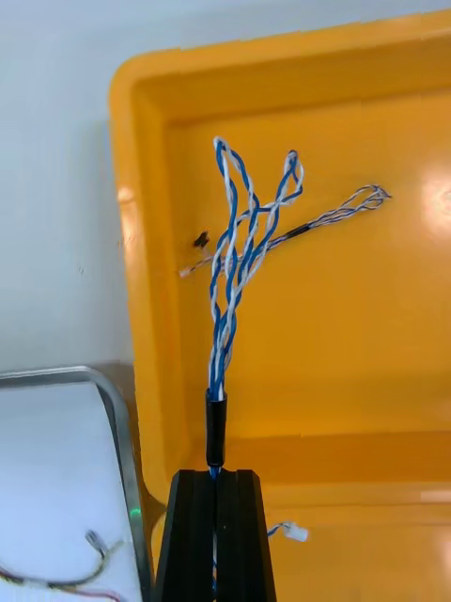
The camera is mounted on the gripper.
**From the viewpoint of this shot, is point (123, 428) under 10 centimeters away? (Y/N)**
N

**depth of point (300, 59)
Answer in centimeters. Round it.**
23 centimeters from the camera.

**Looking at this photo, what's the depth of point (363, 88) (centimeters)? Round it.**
Around 28 centimeters.

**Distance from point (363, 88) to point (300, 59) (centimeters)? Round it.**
It comes to 7 centimeters.

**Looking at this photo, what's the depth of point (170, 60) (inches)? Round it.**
It's 9 inches away.

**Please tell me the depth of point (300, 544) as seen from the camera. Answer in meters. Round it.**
Approximately 0.32 meters.

